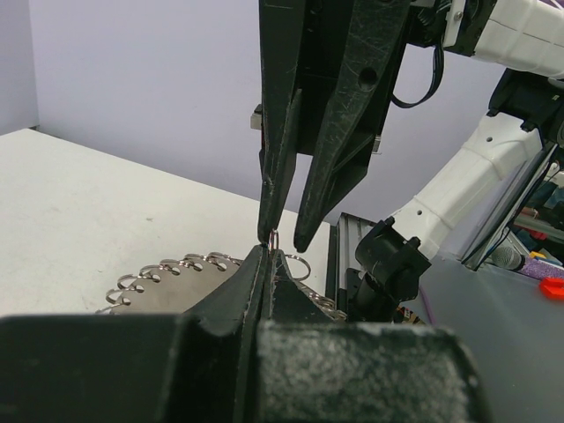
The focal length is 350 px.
Q1. Depth to the point at (285, 222), please. Measure in inches. No need to be exact. Use a full sentence.
A1. In camera coordinates, the point at (285, 222) has a depth of 28 in.

Q2. Pick the nearer of the point at (242, 295) and the point at (458, 72). Use a full sentence.
A2. Checking the point at (242, 295) against the point at (458, 72), the one with less depth is the point at (242, 295).

Q3. In this picture, how far from the camera is the point at (500, 93) (inches)? No need to be exact. Use a full sentence.
A3. The distance between the camera and the point at (500, 93) comes out to 16 in.

Q4. Which is at less depth: the point at (541, 399) or the point at (560, 329)? Use a full sentence.
A4. Depth-wise, of the point at (541, 399) and the point at (560, 329), the nearer is the point at (541, 399).

Q5. If I'm looking through this camera, how far away is the point at (22, 134) (inches)? No need to be exact. Use a full sentence.
A5. Measured from the camera, the point at (22, 134) is 29 in away.

Q6. How far are the point at (285, 222) and the point at (458, 72) from each other (inches)? No need to be exact. Use a full sentence.
A6. The distance separating the point at (285, 222) and the point at (458, 72) is roughly 17 in.

